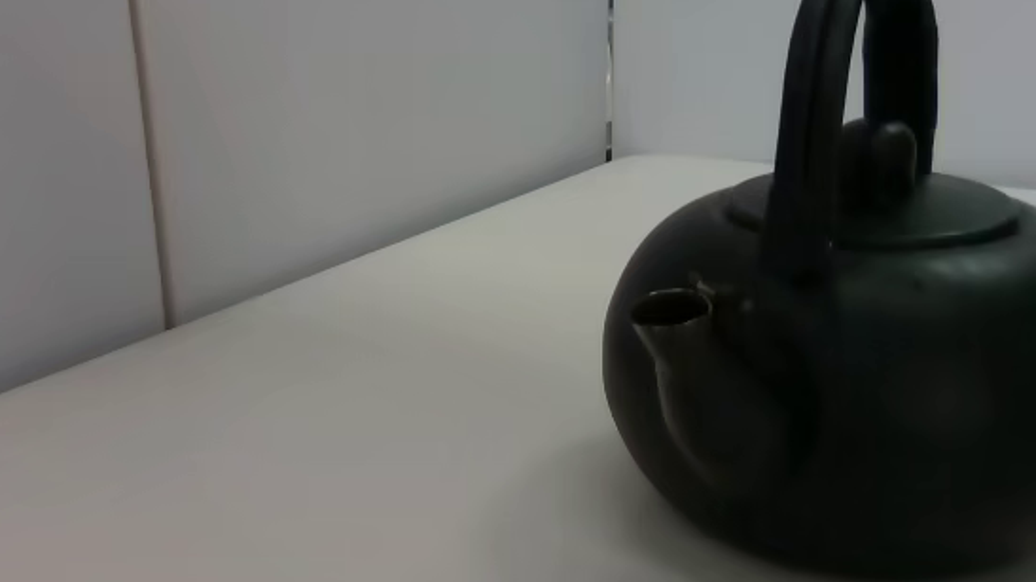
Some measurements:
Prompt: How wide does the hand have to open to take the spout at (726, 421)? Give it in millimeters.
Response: 22 mm

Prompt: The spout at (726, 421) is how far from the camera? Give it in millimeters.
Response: 257 mm

